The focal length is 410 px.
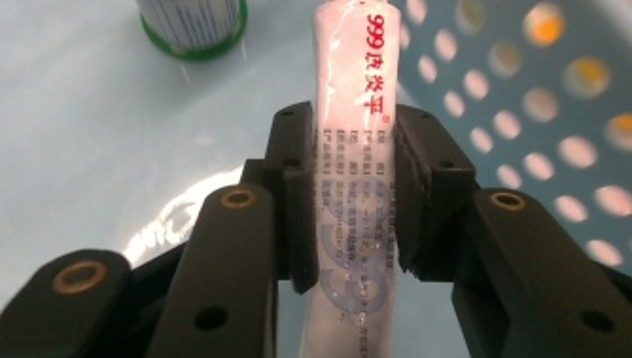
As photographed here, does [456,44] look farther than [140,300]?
Yes

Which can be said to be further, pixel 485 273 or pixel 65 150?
pixel 65 150

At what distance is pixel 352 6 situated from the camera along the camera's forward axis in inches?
3.38

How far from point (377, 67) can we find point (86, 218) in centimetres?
11.9

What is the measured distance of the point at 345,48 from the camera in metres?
0.085

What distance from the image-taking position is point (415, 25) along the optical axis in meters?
0.130

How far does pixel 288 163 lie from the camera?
0.281ft

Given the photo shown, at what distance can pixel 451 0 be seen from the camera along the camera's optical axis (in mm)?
111

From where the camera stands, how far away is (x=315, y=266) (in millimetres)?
91

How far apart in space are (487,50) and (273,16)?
87mm

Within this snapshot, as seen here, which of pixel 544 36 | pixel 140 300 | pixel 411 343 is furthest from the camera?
pixel 411 343

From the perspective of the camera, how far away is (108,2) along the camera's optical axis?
0.523ft

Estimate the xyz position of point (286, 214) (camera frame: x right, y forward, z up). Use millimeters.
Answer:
(-6, 83, -7)

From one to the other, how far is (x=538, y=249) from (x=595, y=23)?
0.049 metres

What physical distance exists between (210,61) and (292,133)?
0.078 m

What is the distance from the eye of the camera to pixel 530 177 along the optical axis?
123mm

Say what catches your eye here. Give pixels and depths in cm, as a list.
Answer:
- white tube (352, 141): 9.0 cm

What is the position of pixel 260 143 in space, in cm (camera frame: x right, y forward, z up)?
(-2.1, 15.2, 1.3)
